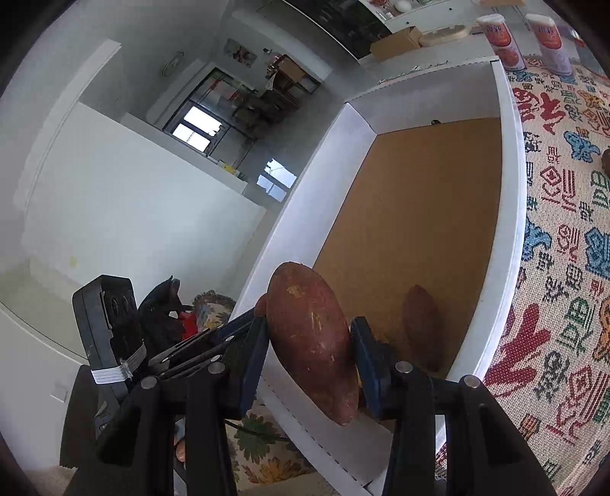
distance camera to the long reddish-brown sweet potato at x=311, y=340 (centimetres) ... 10
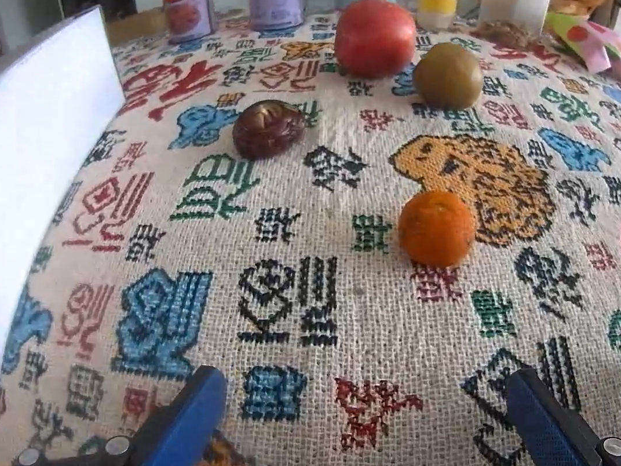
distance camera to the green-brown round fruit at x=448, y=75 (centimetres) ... 20
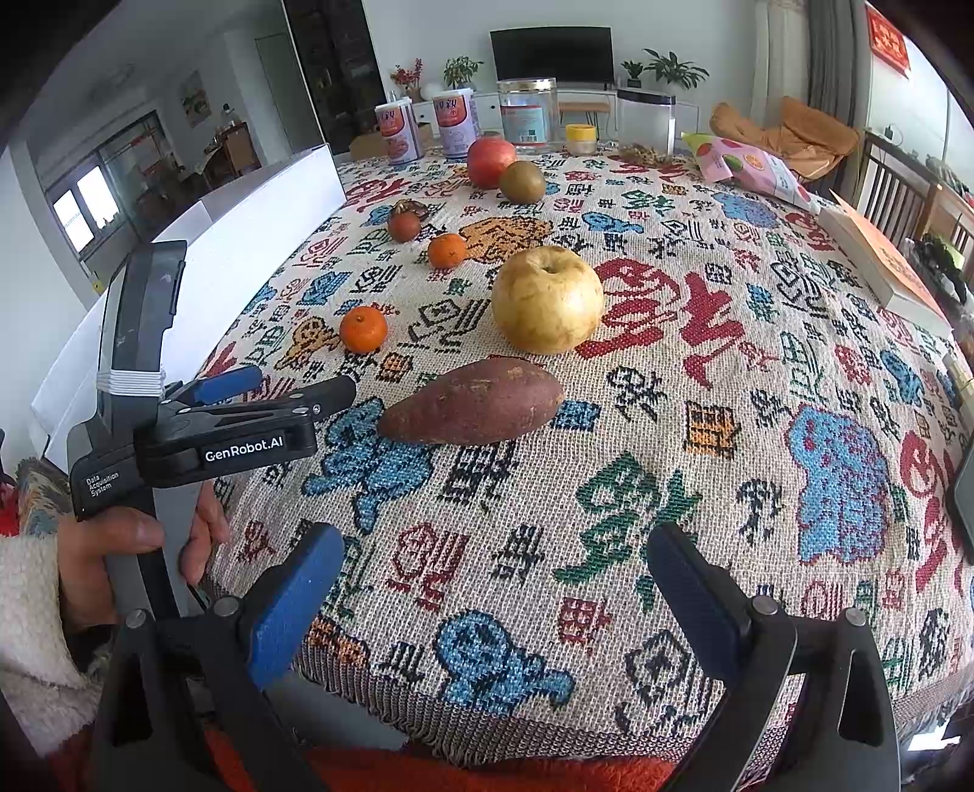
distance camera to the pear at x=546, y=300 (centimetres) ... 18
